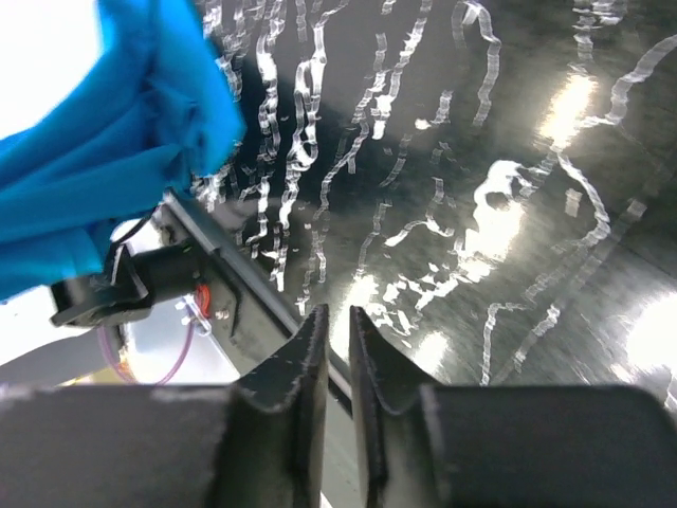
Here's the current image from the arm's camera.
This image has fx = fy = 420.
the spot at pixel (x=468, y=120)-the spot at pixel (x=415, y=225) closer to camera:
the spot at pixel (x=468, y=120)
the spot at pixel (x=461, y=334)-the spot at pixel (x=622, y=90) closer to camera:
the spot at pixel (x=622, y=90)
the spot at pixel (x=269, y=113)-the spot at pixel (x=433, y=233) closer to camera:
the spot at pixel (x=433, y=233)
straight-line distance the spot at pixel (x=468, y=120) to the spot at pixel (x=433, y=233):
6.6 cm
